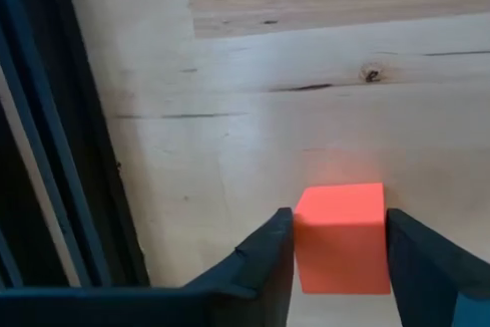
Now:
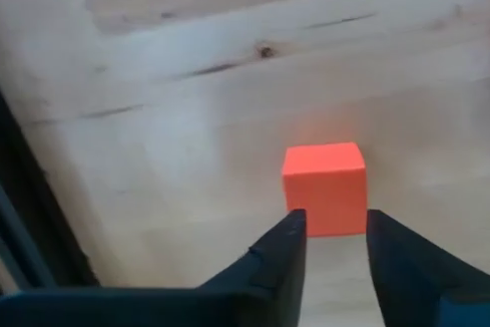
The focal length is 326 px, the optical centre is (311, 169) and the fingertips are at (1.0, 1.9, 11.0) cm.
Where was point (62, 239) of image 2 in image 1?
[124, 233]
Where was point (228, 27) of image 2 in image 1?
[338, 43]
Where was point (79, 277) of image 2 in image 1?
[133, 273]
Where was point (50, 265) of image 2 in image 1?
[108, 258]
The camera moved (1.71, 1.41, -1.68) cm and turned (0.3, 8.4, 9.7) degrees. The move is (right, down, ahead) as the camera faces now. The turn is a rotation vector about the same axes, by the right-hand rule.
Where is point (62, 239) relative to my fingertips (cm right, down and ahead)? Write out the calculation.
In image 1: (124, 233)
Lens distortion: small
Corrected for the turn = (124, 233) rotated by (-0.3, -8.4, -9.7) degrees = (70, 279)
Shift in y = 279 - 239 = 40 px
Pixels from centre = 279 - 169 = 110 px
Depth = (focal length × move down - pixels from centre × move ahead) / shift = (326 × 1.41 - 110 × (-1.68)) / 40 = (459.66 - (-184.8)) / 40 = 644.46 / 40 = 16.1 cm
Right of the camera ≈ -12.5 cm
Down from the camera ≈ 3.5 cm
Offset = (right, down, depth) - fingertips = (-12.5, 3.5, 16.1) - (1.0, 1.9, 11.0) = (-13.5, 1.6, 5.1) cm
If I closed now, would that point be between the fingertips? no
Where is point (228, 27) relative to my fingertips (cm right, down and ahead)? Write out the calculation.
In image 1: (338, 43)
Lens distortion: small
Corrected for the turn = (338, 43) rotated by (-0.3, -8.4, -9.7) degrees = (269, 46)
Shift in x = 269 - 228 = 41 px
Pixels from centre = 269 - 311 = -42 px
Depth = (focal length × move right - pixels from centre × move ahead) / shift = (326 × 1.71 - (-42) × (-1.68)) / 41 = (557.46 - 70.56) / 41 = 486.9 / 41 = 11.9 cm
Right of the camera = (x - centre x) × depth / focal length = (228 - 311) × 11.9 / 326 = -3.0 cm
Down from the camera = (y - centre y) × depth / focal length = (27 - 169) × 11.9 / 326 = -5.2 cm
Offset = (right, down, depth) - fingertips = (-3.0, -5.2, 11.9) - (1.0, 1.9, 11.0) = (-4.0, -7.1, 0.9) cm
If I closed now, would that point be between the fingertips? no
